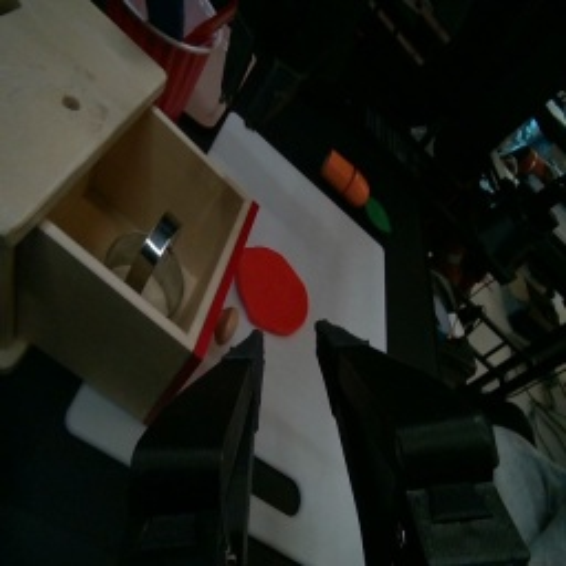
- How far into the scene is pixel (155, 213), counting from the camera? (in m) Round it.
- 0.29 metres.
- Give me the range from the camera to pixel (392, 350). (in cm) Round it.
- 42 centimetres.
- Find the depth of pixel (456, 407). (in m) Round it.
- It's roughly 0.08 metres from the lens.
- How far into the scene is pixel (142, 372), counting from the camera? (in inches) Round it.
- 8 inches or so.
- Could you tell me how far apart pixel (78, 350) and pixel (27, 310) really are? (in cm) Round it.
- ~3 centimetres
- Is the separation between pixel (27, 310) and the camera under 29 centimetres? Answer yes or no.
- yes
